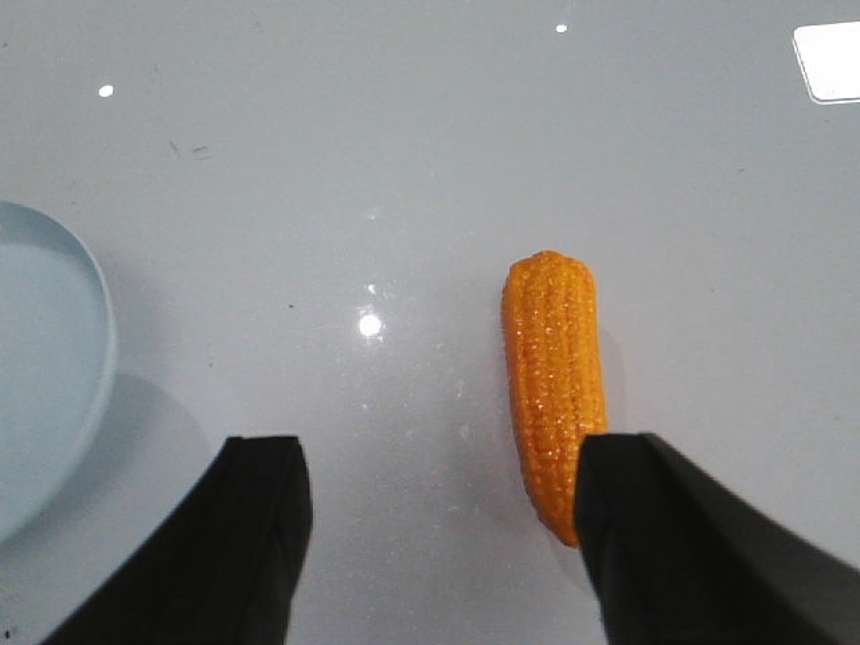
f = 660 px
Check this for me: is the corn narrower than 2 cm? no
Could you check if the corn is to the left or right of the plate at (x=58, y=329) in this image? right
